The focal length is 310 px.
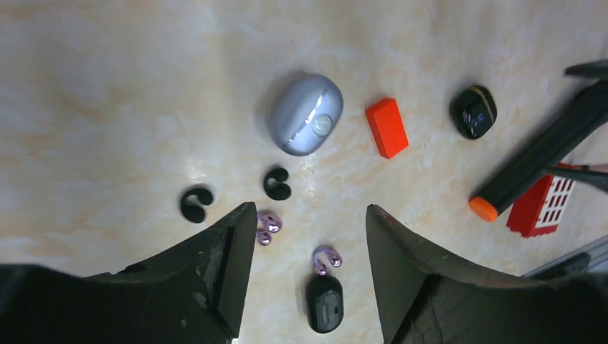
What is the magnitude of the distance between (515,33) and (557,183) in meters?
0.200

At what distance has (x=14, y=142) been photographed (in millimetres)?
182

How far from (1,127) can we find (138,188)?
0.261ft

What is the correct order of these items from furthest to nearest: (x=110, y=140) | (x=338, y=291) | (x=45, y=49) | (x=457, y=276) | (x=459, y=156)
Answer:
(x=459, y=156)
(x=338, y=291)
(x=110, y=140)
(x=45, y=49)
(x=457, y=276)

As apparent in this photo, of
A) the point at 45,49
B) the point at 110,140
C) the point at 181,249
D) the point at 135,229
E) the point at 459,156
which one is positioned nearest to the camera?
the point at 181,249

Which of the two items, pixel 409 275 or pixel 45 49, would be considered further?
pixel 45 49

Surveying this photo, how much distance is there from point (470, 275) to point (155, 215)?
22.1 cm

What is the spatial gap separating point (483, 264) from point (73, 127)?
49.6cm

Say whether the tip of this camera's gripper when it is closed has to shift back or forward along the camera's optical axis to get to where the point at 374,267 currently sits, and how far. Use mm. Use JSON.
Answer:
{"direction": "back", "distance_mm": 23}

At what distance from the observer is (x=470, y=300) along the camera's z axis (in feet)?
0.165

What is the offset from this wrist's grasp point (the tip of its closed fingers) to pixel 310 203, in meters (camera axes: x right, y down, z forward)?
(0.002, 0.010, 0.134)

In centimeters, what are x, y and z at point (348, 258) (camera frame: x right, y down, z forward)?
(4.2, 9.1, 32.7)

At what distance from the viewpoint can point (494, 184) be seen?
0.368 m

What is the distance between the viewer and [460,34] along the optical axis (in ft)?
0.952

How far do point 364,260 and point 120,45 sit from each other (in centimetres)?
28.9

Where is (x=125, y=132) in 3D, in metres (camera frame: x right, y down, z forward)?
(-0.122, -0.026, 0.204)

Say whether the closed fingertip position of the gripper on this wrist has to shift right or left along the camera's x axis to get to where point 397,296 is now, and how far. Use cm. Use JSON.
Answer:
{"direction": "right", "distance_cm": 2.7}

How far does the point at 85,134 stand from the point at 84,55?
0.048 metres

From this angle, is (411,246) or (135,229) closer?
(411,246)

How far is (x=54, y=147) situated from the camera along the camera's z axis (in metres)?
0.190

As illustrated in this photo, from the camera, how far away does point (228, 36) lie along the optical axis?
0.689 ft

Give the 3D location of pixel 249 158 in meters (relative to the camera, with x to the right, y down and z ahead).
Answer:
(-0.047, -0.010, 0.245)

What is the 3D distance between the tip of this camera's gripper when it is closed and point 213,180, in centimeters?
11.7

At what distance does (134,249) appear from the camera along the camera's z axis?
232 millimetres

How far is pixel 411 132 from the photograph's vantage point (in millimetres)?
305

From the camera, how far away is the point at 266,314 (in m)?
0.306

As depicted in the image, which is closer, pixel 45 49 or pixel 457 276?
pixel 457 276
